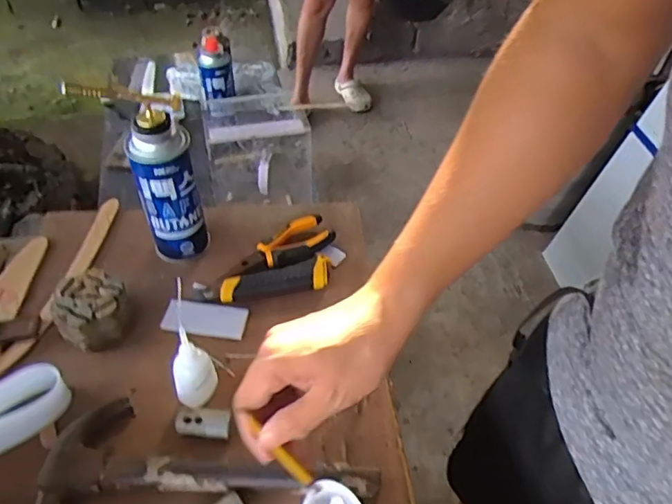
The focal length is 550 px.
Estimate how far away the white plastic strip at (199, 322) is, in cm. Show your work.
Opposite edges: (164, 314), (246, 325)
True span: about 9.3 cm
Apparent span = sqrt((246 - 164)^2 + (325 - 314)^2) = 83 px
Distance from the camera = focal length * true span / apparent span = 550 * 9.3 / 83 = 61.6 cm
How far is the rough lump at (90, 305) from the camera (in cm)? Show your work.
Opposite edges: (90, 268), (90, 351)
True span: about 9.0 cm
Apparent span = 351 - 268 = 83 px
Distance from the camera = focal length * true span / apparent span = 550 * 9.0 / 83 = 59.6 cm
